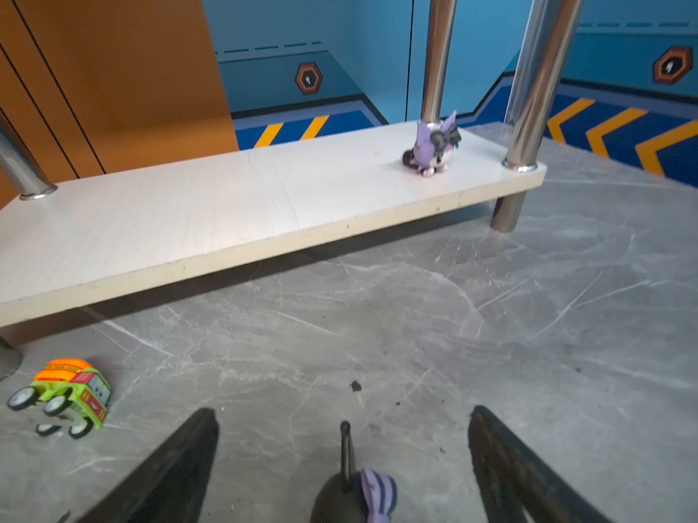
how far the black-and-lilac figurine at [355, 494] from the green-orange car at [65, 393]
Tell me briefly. Around 18.5 centimeters, point to point.
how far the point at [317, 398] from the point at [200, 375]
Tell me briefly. Around 8.6 centimeters, point to point.
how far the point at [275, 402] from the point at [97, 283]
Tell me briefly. Around 13.6 centimeters, point to point.
